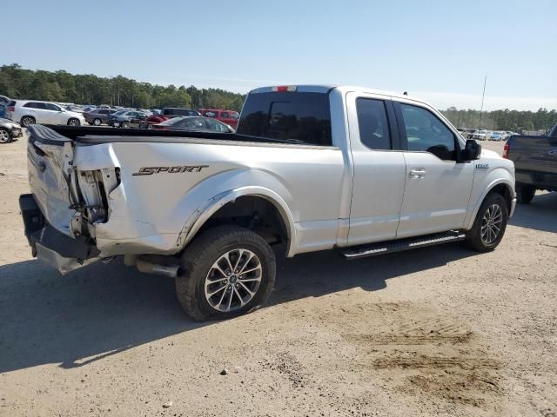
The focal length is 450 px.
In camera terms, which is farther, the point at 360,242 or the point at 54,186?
the point at 360,242

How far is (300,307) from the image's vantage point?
423cm

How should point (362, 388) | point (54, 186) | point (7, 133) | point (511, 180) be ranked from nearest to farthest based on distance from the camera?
point (362, 388), point (54, 186), point (511, 180), point (7, 133)

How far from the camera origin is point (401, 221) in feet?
16.2

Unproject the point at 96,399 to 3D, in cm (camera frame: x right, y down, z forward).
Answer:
(-114, 119, 281)

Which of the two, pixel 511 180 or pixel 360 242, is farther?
pixel 511 180

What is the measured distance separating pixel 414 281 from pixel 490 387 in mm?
2035

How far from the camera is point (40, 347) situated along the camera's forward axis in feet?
11.0

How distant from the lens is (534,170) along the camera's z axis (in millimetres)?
9438

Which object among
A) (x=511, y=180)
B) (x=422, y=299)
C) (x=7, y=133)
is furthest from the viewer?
(x=7, y=133)

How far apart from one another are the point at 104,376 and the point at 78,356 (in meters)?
0.37

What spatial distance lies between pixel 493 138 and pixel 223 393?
83.7 metres

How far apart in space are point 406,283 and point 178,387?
2.94 meters

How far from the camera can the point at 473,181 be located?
18.6ft

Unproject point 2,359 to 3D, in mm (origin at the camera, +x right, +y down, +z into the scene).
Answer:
(-1958, 1070, 3191)

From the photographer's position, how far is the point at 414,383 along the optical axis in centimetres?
312

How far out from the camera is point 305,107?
482 centimetres

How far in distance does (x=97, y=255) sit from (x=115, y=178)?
2.01ft

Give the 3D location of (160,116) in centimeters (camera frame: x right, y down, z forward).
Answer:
(-716, -558, 2734)

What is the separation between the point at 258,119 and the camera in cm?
542

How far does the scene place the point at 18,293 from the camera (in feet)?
13.9

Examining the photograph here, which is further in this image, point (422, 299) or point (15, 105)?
point (15, 105)

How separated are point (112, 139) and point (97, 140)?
0.36 feet
